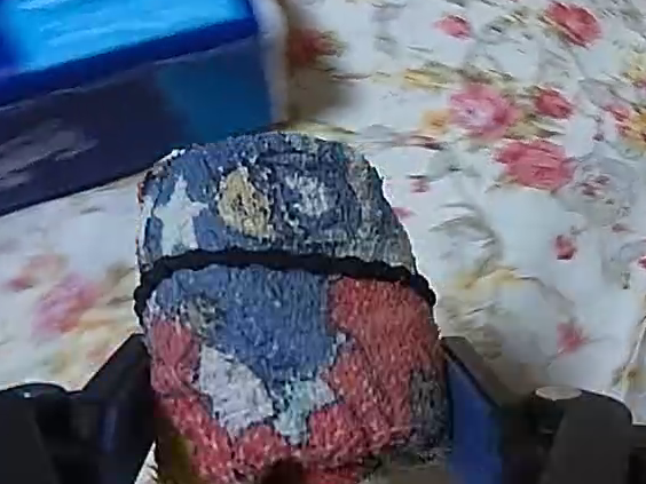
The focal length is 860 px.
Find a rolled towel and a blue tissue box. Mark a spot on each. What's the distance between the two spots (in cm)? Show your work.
Rolled towel: at (293, 320), depth ≈ 12.1 cm
Blue tissue box: at (52, 56), depth ≈ 25.6 cm
Difference across the image ≈ 9.3 cm
Depth difference = 25.6 − 12.1 = 13.5 cm
Distance = √(difference across the image² + depth difference²) = √(9.3² + 13.5²) = 16.4 cm
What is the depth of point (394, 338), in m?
0.12
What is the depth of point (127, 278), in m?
0.27
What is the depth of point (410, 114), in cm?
30.9
